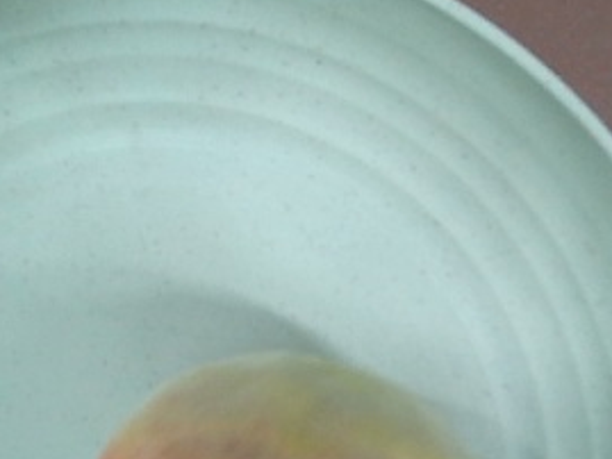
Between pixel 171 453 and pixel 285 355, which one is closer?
pixel 171 453

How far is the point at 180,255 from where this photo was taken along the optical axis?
17.4 cm

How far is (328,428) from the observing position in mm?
158

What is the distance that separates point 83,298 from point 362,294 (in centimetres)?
5.6

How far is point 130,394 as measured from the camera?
0.592 feet

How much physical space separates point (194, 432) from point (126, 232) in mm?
43

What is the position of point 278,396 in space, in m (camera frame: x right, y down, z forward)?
(-0.005, 0.031, 0.163)

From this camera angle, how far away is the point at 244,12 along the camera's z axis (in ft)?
0.563

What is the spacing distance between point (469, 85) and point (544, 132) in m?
0.017

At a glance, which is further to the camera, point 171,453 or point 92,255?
point 92,255

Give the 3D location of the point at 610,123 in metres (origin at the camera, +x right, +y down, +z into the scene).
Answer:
(0.061, -0.021, 0.175)

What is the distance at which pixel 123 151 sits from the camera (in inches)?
7.01

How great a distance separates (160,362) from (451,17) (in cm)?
8.9

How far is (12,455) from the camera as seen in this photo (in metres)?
0.179

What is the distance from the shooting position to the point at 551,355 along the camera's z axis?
0.573ft

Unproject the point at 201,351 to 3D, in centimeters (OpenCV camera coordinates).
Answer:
(-2.1, 2.5, 17.9)

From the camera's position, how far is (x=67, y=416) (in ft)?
0.584

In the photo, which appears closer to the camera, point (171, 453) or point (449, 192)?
point (171, 453)

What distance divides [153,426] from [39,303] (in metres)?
0.036

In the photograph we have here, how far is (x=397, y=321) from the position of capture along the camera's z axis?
0.173m
